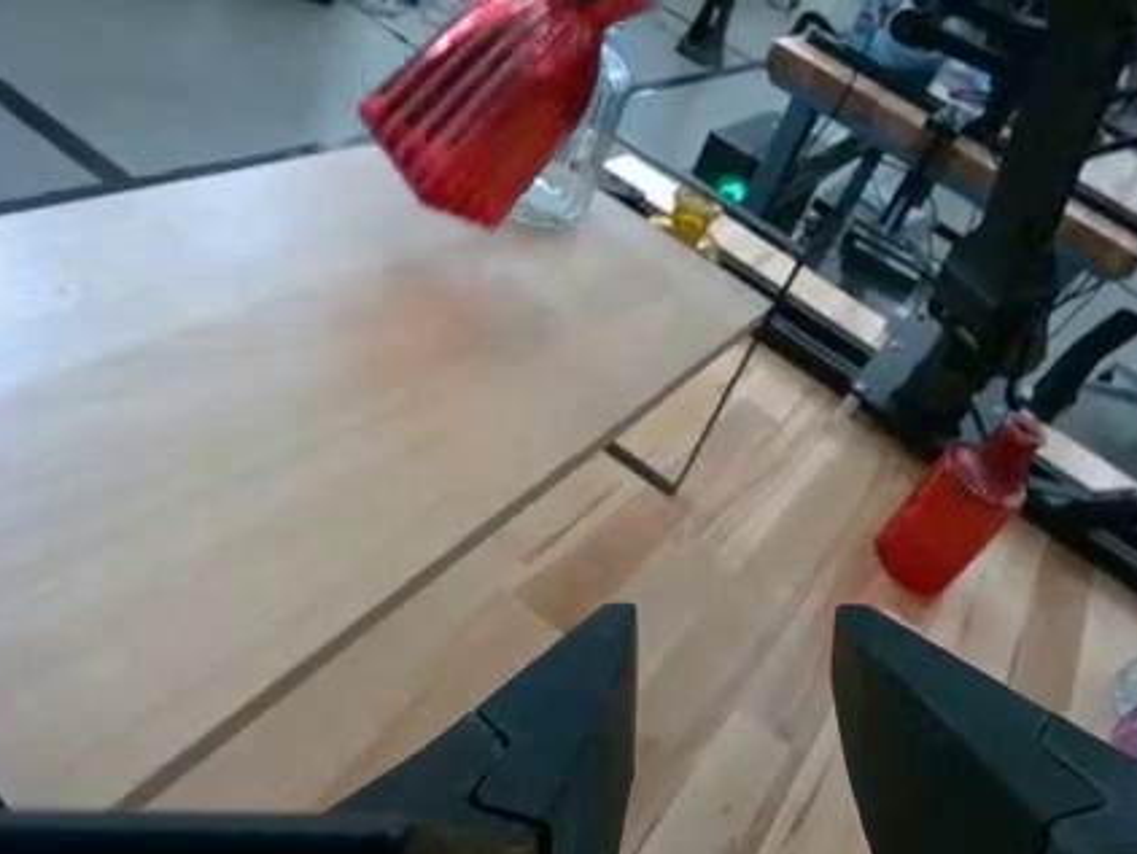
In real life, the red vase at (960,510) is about 134 millimeters long.
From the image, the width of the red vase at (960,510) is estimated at 56 millimeters.
